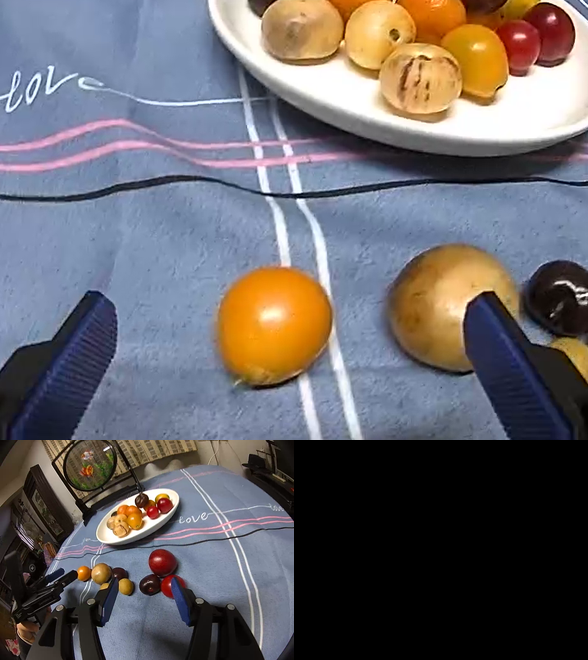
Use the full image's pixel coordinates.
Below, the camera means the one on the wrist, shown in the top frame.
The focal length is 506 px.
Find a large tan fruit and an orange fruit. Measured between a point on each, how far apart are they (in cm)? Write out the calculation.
Large tan fruit: pixel (441, 295), depth ≈ 15.2 cm
Orange fruit: pixel (274, 324), depth ≈ 14.3 cm
Difference in the image plane ≈ 5.3 cm
Depth difference = 15.2 - 14.3 = 0.9 cm
Total distance = √(difference in the image plane² + depth difference²) = √(5.3² + 0.9²) = 5.4 cm
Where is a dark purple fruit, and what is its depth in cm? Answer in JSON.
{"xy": [563, 298], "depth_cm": 16.1}
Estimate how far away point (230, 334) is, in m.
0.143
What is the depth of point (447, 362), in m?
0.149
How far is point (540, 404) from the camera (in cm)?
7.2
